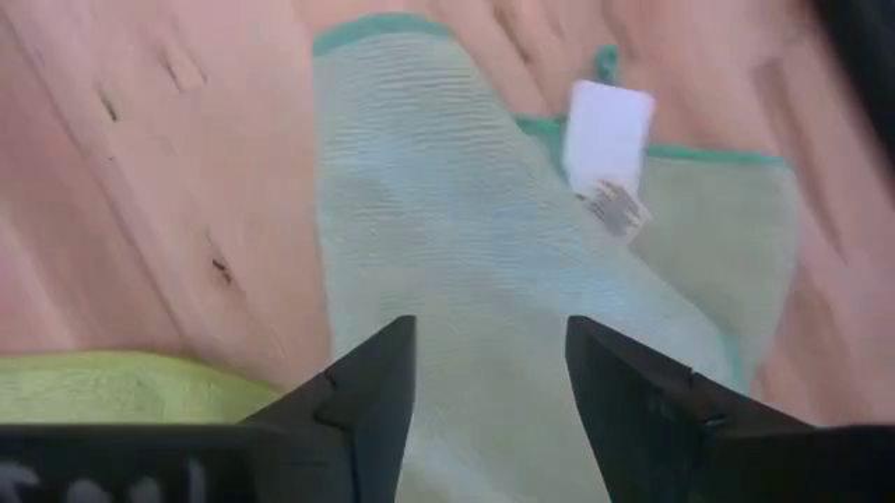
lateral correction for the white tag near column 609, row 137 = 56mm to the right.
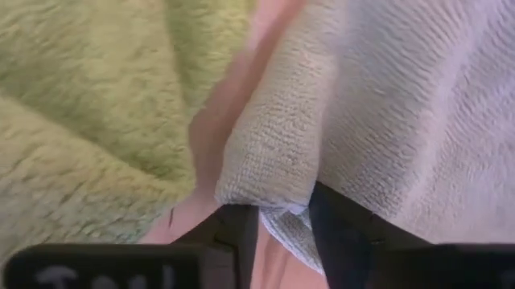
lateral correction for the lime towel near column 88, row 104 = 64mm to the left.
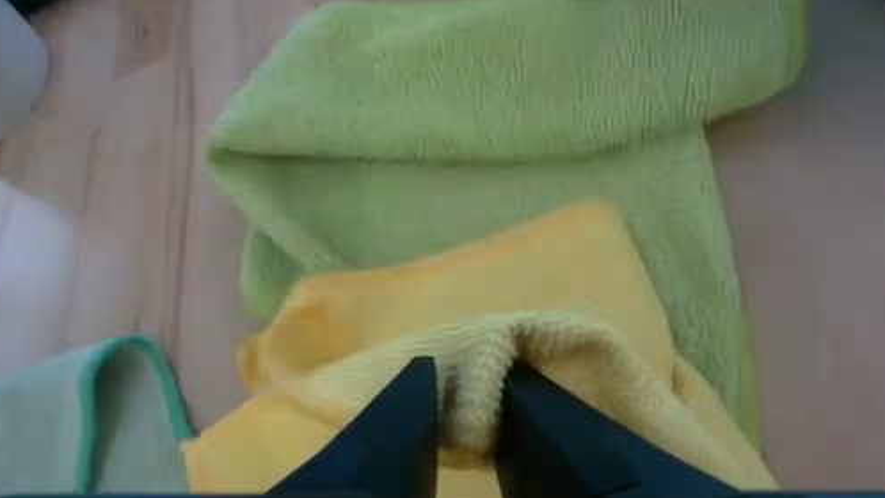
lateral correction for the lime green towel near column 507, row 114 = 26mm to the right.
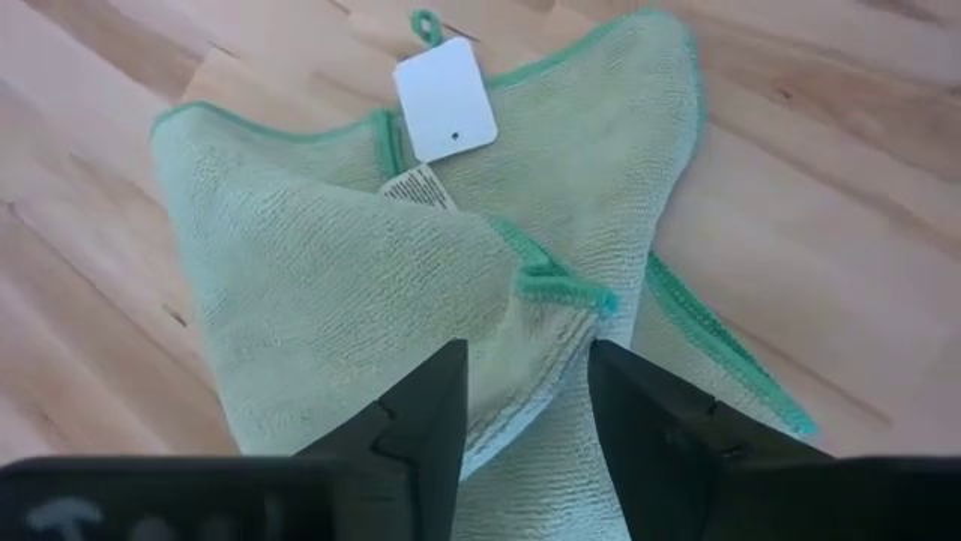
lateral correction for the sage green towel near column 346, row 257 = 56mm to the left.
